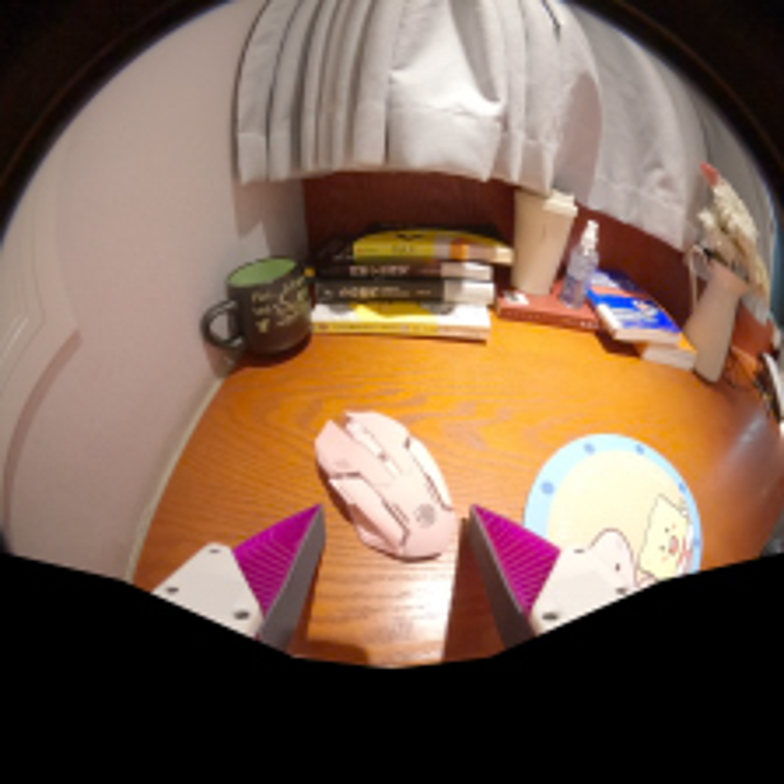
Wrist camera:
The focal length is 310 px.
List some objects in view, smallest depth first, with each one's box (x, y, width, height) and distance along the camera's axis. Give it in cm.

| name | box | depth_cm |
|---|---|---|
| pink computer mouse | [315, 413, 143, 147] | 17.8 |
| dark green mug | [200, 259, 112, 98] | 27.2 |
| beige paper cup | [511, 189, 67, 105] | 32.0 |
| clear spray bottle | [560, 220, 38, 88] | 33.0 |
| book | [312, 301, 178, 39] | 35.0 |
| book | [588, 270, 94, 73] | 35.0 |
| book | [315, 280, 179, 24] | 35.1 |
| book | [312, 259, 182, 21] | 35.2 |
| book | [318, 228, 196, 38] | 35.6 |
| book | [494, 280, 108, 52] | 37.6 |

